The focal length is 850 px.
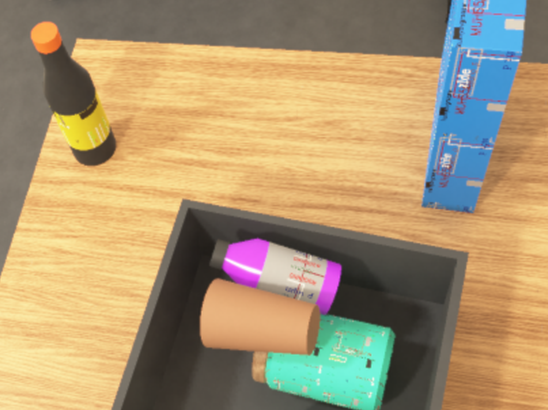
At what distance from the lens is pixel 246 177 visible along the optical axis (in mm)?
1081

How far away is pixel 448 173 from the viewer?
3.184 ft

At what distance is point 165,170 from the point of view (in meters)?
1.093

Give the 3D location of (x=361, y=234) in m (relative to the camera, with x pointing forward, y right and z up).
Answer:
(0.898, 0.088, -0.030)

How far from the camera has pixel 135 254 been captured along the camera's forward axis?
1.036 metres

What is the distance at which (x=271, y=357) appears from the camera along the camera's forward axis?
0.876 meters

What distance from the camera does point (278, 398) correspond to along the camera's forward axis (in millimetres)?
936

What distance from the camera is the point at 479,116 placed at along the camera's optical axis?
87.2cm

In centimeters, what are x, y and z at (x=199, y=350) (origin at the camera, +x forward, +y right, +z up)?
(96.7, -8.5, -16.7)

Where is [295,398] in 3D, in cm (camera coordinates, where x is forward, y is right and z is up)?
(93.6, 2.3, -21.1)

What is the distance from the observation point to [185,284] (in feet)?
3.200

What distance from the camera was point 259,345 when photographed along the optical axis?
834 millimetres
